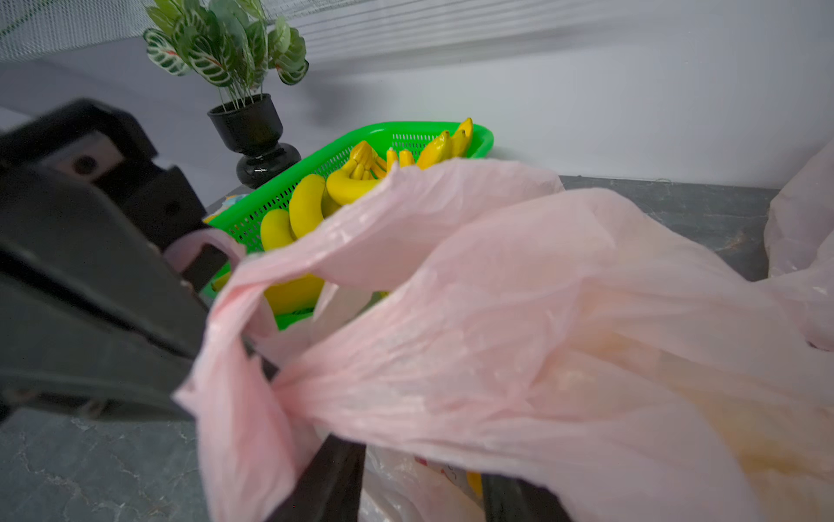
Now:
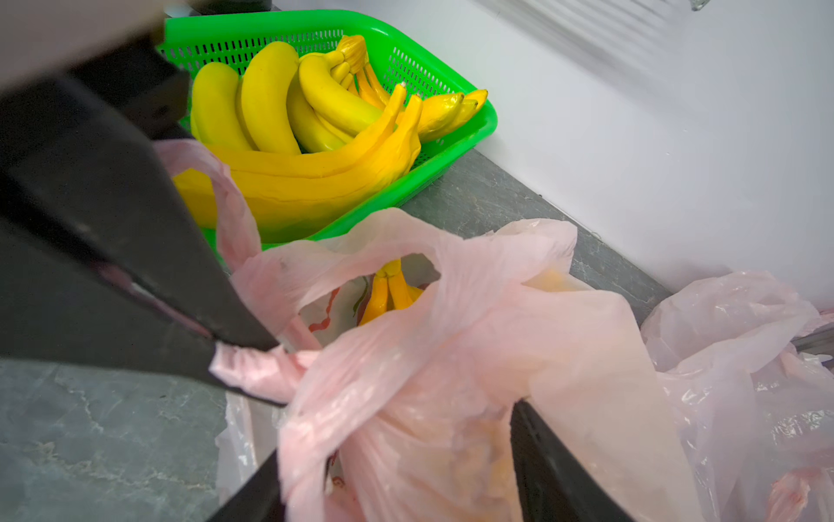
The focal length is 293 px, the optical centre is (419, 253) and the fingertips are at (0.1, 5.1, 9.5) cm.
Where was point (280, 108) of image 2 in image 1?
[317, 215]
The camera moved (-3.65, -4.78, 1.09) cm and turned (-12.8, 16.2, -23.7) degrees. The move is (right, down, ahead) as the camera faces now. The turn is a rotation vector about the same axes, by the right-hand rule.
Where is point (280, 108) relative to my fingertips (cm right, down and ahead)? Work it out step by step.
Match in image 1: (317, 215)
Lens distortion: small, but non-square pixels can throw off triangulation
Estimated depth: about 25.9 cm
Right of the camera: about -12.3 cm
Down from the camera: about -12.0 cm
Offset = (right, down, depth) - fingertips = (-12.3, -12.0, 25.9) - (0.1, 5.1, 9.5) = (-12.4, -17.1, 16.4) cm
Between the fingers? no
